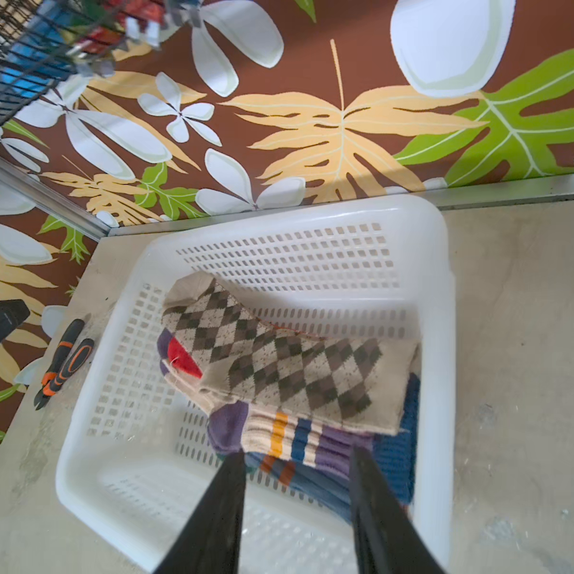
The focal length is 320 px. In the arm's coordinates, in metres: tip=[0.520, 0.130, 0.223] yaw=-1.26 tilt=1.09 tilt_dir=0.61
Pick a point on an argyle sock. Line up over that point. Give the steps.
Argyle sock: at (332, 381)
Where the gripper would land: (408, 484)
Gap right in the image ≈ -0.045 m
Gap up in the image ≈ 0.066 m
Image right, in the arm's axes = (cos(yaw), sin(yaw)) = (cos(-1.26), sin(-1.26)) = (0.306, -0.952)
Image up, in the arm's axes = (-sin(yaw), cos(yaw)) = (0.952, 0.306)
Move = gap right · image right + gap up · image up = -0.045 · (0.306, -0.952) + 0.066 · (0.952, 0.306) = (0.049, 0.063) m
Target = tip + move = (0.520, 0.130) + (0.049, 0.063) = (0.569, 0.193) m
Distance to move = √(0.049² + 0.063²) = 0.080 m
Lined up to begin with (within 0.02 m)? 0.080 ≥ 0.02, so no
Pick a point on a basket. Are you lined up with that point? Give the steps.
Basket: at (335, 270)
Where the gripper would land: (408, 484)
Gap right in the image ≈ -0.043 m
Gap up in the image ≈ 0.174 m
Image right, in the arm's axes = (cos(yaw), sin(yaw)) = (cos(-1.26), sin(-1.26)) = (0.306, -0.952)
Image up, in the arm's axes = (-sin(yaw), cos(yaw)) = (0.952, 0.306)
Move = gap right · image right + gap up · image up = -0.043 · (0.306, -0.952) + 0.174 · (0.952, 0.306) = (0.152, 0.094) m
Target = tip + move = (0.520, 0.130) + (0.152, 0.094) = (0.672, 0.224) m
Distance to move = √(0.152² + 0.094²) = 0.179 m
Lined up (within 0.02 m)? 0.179 ≥ 0.02, so no
